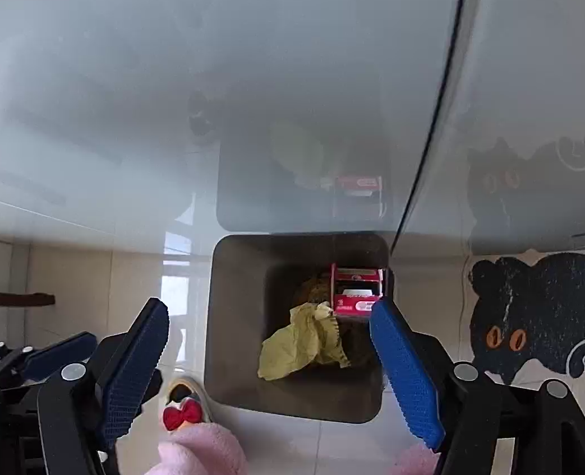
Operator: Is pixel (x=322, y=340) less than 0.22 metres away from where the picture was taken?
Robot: No
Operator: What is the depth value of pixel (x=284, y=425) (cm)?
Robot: 69.3 centimetres
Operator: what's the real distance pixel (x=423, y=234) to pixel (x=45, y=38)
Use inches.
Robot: 15.1 inches
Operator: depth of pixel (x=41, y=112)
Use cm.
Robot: 10.5 centimetres
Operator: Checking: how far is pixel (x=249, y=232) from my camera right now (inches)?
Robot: 15.1 inches
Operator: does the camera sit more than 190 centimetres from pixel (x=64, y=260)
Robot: No
